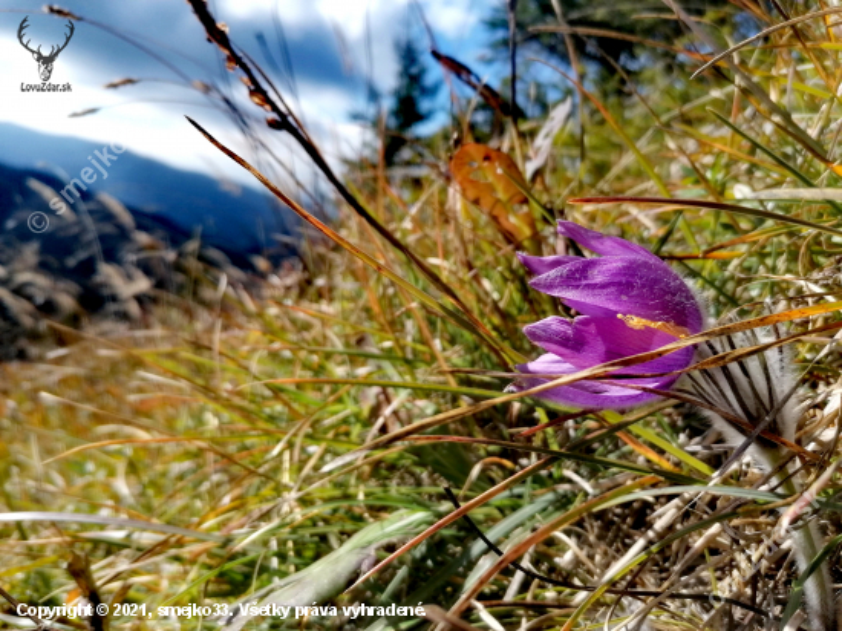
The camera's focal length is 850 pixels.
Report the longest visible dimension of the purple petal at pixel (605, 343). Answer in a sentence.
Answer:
Measured along its longest side, the purple petal at pixel (605, 343) is about 0.039 metres.
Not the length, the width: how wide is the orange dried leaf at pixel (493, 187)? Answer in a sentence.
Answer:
The estimated width of the orange dried leaf at pixel (493, 187) is 0.022 metres.
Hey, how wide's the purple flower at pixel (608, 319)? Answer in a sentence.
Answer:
Edge to edge, the purple flower at pixel (608, 319) spans 0.040 metres.
